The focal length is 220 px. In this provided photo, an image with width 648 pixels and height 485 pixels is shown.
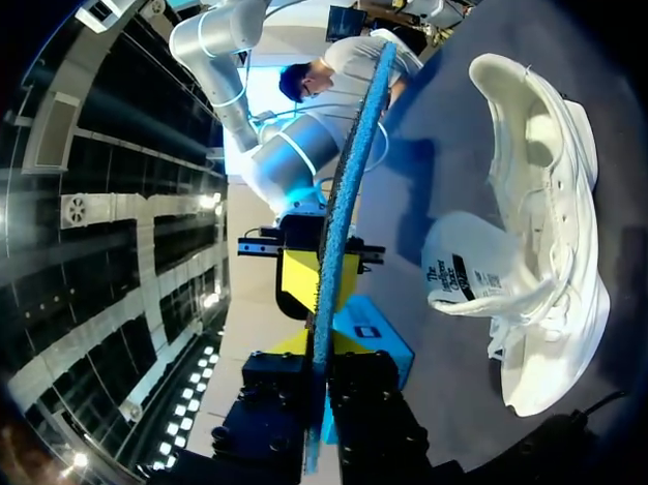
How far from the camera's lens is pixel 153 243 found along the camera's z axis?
4076 mm

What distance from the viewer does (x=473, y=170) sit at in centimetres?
25.3

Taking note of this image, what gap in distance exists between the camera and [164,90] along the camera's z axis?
311.3 cm

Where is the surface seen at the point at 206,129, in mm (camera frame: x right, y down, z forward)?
(-3416, -3330, 5129)

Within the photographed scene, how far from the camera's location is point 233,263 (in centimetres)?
251.0

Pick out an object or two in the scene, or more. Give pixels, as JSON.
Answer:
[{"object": "shoe", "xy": [539, 252]}]

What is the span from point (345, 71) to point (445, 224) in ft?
3.20

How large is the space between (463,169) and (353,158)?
0.30 m

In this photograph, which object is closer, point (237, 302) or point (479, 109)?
point (479, 109)

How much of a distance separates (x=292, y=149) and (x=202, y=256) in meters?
6.95

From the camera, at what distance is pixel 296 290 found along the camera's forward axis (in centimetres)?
12.0

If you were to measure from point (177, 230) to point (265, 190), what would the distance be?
6.00m

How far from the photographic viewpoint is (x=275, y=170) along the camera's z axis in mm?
317

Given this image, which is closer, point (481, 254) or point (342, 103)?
point (481, 254)

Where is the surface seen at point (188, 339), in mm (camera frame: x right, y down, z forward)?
(-4188, 3006, 5369)

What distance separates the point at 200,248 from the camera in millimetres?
6023

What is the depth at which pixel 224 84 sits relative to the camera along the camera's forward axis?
36.6 centimetres

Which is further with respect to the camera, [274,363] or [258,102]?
[258,102]
